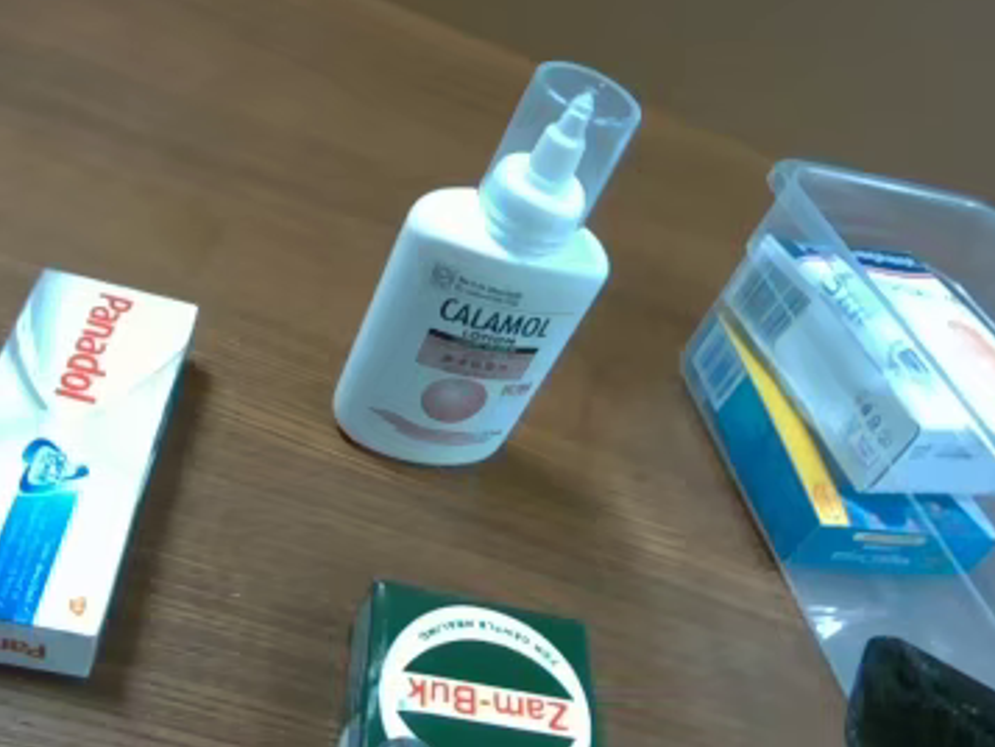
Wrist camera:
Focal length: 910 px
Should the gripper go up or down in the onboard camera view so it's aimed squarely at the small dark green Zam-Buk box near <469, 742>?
Down
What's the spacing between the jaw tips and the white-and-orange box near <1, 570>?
15.4 cm
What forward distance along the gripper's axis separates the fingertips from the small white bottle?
16.6 cm
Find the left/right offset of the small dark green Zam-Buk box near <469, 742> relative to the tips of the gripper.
Right 1.3 cm
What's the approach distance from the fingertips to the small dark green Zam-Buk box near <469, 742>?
8.6 cm
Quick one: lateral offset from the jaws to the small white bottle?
Right 2.1 cm
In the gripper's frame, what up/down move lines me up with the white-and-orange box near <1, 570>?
Down 6.5 cm
